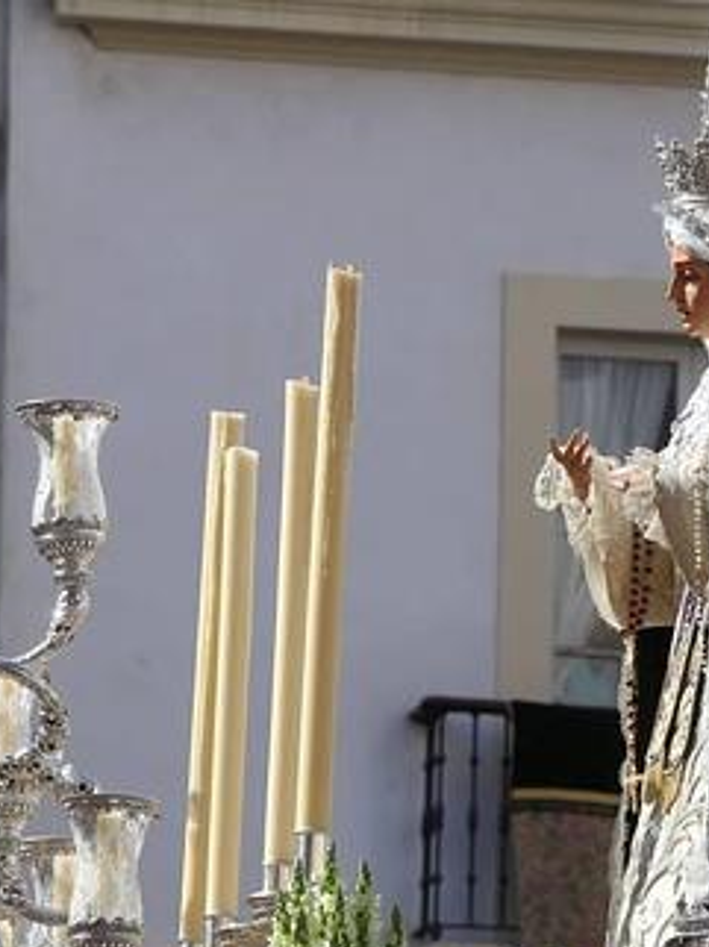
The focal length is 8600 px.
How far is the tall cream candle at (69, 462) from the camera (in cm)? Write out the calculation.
Endpoints: (67, 418), (62, 518)
Real size: about 13.2 cm
Size in the image = sqrt((67 - 62)^2 + (518 - 418)^2) = 100 px
Distance from the camera = focal length * real size / size in the image = 8600 * 13.2 / 100 = 1135.2 cm
